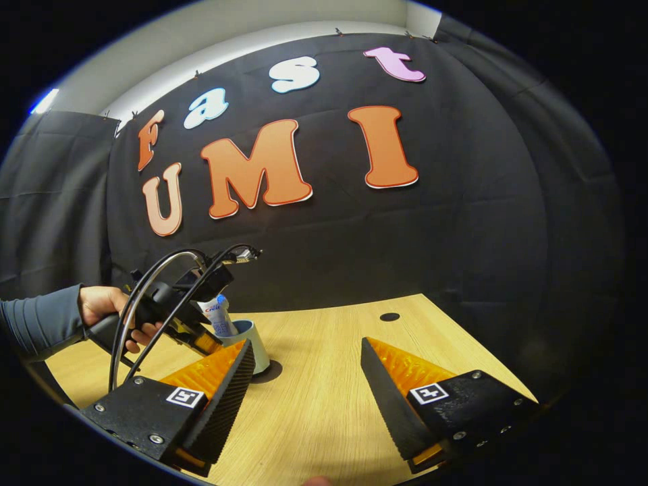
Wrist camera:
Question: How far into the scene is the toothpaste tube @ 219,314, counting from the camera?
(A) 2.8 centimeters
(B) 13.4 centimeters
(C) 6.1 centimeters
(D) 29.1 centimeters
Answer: (D)

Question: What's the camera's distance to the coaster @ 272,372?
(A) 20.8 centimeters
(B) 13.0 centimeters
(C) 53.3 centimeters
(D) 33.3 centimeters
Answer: (D)

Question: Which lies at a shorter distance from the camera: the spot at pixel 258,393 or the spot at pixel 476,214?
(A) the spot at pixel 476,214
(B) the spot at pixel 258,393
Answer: (B)

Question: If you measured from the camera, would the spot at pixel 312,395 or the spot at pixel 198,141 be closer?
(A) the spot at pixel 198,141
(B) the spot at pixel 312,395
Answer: (B)

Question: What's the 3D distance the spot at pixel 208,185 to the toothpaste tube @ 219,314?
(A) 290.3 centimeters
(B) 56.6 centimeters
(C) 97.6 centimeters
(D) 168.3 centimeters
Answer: (B)

